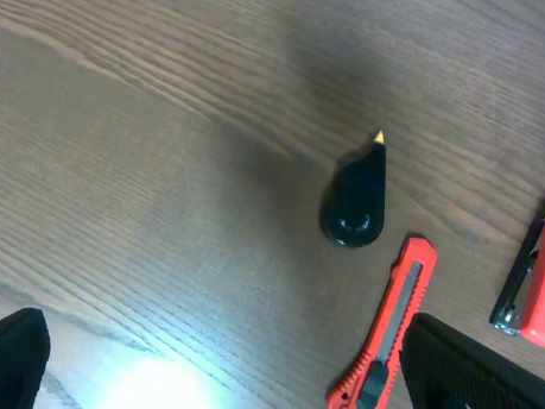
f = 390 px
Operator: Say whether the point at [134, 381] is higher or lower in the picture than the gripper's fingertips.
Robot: The point at [134, 381] is lower in the picture.
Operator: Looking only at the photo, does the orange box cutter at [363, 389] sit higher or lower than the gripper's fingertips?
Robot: The orange box cutter at [363, 389] is lower in the photo.
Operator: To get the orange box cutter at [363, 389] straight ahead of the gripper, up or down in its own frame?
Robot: Move down.
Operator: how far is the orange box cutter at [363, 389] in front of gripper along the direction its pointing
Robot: 11.4 cm along the approach axis.
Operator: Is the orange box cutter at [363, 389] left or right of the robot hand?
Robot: For the orange box cutter at [363, 389], it's right.
